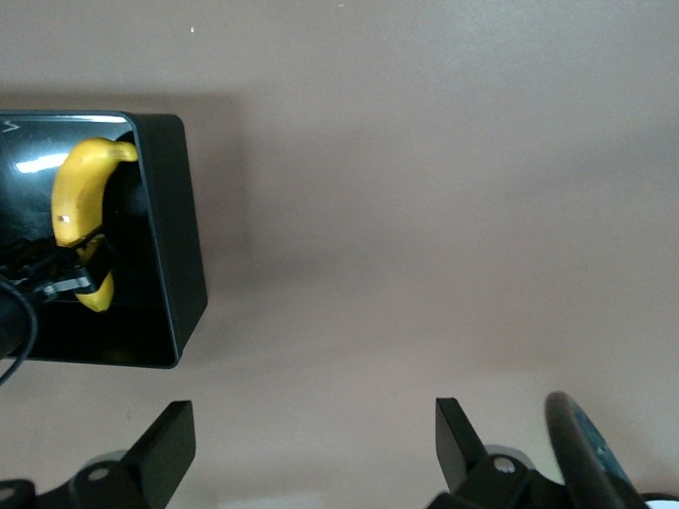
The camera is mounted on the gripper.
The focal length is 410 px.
(1) What is the depth value of the surface at (124, 434)? No need to be exact.
Solution: ~59cm.
(2) Estimate depth: the surface at (417, 65). No need to be exact.
Solution: ~37cm.
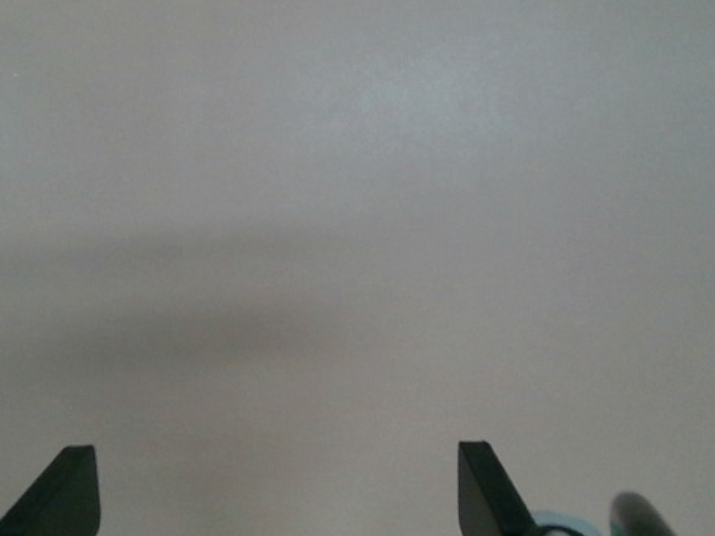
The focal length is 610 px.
(3) What is the depth value of the surface at (593, 502)? No need to be exact.
Solution: ~70cm.
(4) Estimate depth: the surface at (65, 209). No need to be exact.
Solution: ~61cm.
